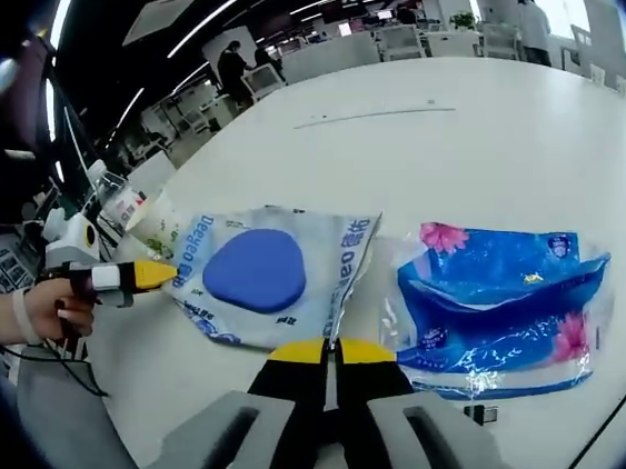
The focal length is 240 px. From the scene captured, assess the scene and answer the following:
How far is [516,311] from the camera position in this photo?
0.080 meters

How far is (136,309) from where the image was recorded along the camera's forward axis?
249 millimetres

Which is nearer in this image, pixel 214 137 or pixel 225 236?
pixel 225 236

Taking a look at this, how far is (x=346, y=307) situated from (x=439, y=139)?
22.2cm

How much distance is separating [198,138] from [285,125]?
4650 mm

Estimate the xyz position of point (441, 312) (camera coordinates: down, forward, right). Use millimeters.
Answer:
(40, 100, 64)

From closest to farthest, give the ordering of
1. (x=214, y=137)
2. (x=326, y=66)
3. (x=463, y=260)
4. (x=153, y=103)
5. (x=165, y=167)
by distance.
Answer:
(x=463, y=260) → (x=214, y=137) → (x=326, y=66) → (x=165, y=167) → (x=153, y=103)

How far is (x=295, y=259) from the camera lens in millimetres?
183

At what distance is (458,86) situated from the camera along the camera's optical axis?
1.103 ft

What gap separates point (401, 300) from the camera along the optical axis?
4.29 inches

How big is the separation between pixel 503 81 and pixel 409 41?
102.36 inches

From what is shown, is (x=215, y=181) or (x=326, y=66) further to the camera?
(x=326, y=66)

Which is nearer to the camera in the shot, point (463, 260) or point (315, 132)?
point (463, 260)

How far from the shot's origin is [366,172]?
0.238 m

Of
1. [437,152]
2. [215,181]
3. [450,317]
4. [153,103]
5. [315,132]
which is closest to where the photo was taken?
[450,317]

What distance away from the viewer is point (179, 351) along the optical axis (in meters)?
0.174

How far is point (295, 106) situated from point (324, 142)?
1.077ft

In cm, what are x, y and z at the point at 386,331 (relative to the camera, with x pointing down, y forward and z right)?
(5.1, 11.2, 3.8)

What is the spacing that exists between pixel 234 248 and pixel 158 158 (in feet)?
6.805

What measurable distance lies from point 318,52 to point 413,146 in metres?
0.957

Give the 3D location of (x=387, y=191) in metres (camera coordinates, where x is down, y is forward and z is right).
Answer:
(-0.040, 0.207, 0.068)

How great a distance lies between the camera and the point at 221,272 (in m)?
0.204

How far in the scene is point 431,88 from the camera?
0.358 m
